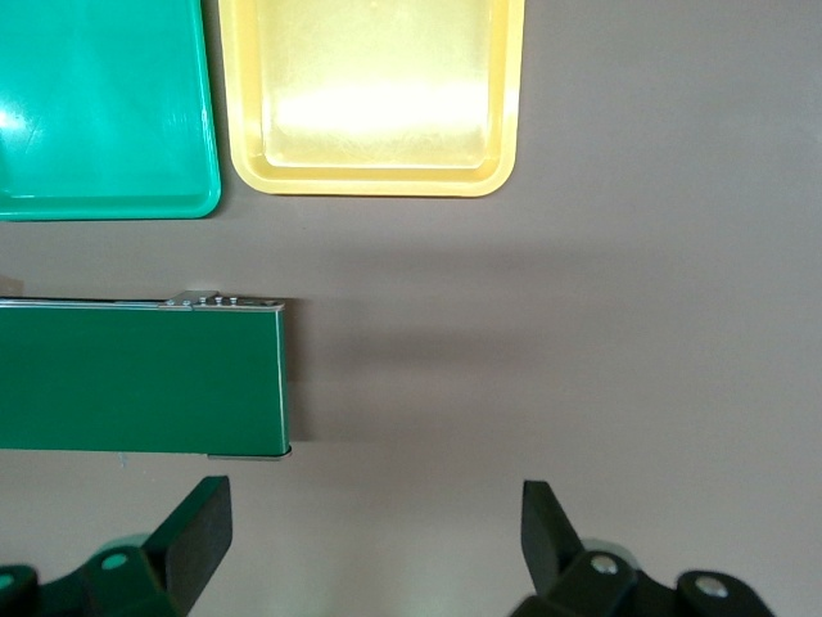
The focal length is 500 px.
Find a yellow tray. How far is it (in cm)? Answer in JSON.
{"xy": [361, 97], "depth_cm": 47.0}
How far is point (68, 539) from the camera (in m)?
0.609
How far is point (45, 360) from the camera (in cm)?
47.1
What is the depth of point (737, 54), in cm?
45.8
